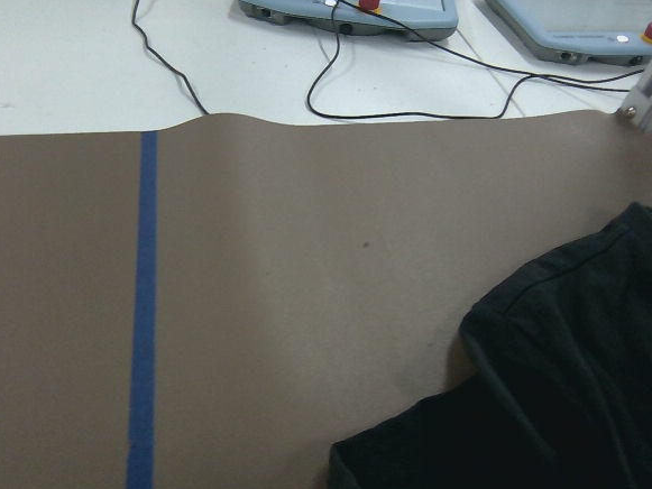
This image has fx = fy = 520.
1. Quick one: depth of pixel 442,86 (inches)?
27.5 in.
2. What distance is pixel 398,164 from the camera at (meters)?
0.436 m.
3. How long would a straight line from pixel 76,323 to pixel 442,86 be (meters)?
0.563 m.
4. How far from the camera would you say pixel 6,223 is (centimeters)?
32.0 cm.
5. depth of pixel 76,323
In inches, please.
11.4 in.
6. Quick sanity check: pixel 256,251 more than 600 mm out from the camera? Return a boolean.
False
